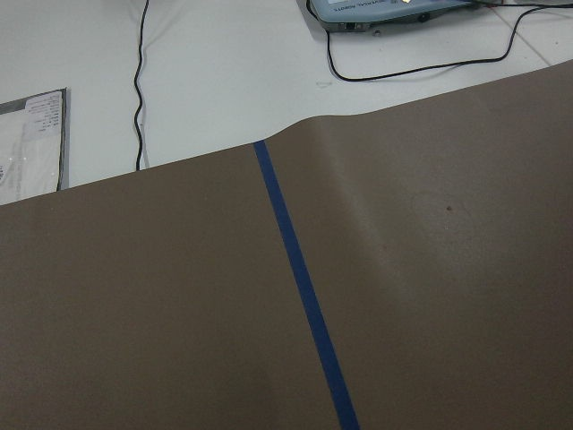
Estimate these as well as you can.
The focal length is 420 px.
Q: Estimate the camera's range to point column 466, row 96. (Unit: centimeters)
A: I'd estimate 37.7 cm.
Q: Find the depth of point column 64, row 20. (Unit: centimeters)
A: Point column 64, row 20 sits about 70.4 cm away.
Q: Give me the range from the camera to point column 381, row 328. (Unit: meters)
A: Close to 0.266 m.
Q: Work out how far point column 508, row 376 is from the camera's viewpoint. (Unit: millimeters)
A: Looks like 243 mm.
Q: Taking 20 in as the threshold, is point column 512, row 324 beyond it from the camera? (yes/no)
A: No.
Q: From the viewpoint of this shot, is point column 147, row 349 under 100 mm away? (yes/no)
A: No.
